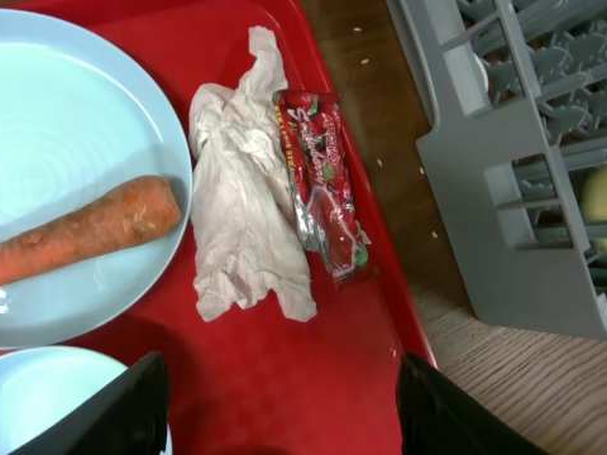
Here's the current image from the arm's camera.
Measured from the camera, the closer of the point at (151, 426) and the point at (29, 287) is the point at (151, 426).
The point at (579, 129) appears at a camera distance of 379 millimeters.
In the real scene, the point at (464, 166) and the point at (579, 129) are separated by 163 millimeters, point to point.
